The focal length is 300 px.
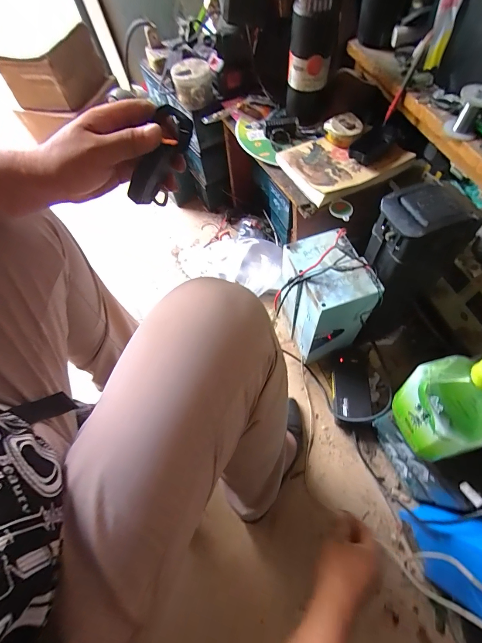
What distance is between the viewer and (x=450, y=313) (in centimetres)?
57.4

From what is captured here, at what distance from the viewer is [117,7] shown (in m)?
0.99

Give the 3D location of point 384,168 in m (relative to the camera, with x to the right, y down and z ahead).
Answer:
(0.276, -0.290, 0.545)

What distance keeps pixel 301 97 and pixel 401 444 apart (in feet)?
2.26

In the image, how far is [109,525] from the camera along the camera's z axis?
23.9cm

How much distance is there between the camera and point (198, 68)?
2.106 ft

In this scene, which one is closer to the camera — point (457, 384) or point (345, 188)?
point (457, 384)

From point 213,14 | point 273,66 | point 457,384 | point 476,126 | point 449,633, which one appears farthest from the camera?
point 213,14

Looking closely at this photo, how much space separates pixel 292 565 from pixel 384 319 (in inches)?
21.46

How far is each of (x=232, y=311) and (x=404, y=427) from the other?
311mm

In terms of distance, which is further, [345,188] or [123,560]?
[345,188]

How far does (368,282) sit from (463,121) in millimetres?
286

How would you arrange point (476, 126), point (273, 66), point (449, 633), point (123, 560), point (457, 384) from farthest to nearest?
point (273, 66) > point (449, 633) > point (476, 126) > point (457, 384) > point (123, 560)

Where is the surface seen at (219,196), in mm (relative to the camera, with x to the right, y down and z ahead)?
(-59, -375, 891)

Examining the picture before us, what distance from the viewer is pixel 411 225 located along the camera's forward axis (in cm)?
38.1

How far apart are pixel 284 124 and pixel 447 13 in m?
0.30

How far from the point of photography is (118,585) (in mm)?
237

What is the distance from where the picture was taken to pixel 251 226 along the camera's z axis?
2.840ft

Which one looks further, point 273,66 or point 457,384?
point 273,66

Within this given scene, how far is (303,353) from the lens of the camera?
67.2cm

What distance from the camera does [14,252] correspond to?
14.28 inches

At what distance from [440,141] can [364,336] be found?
1.482ft

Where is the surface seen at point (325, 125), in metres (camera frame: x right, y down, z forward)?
(0.172, -0.391, 0.580)
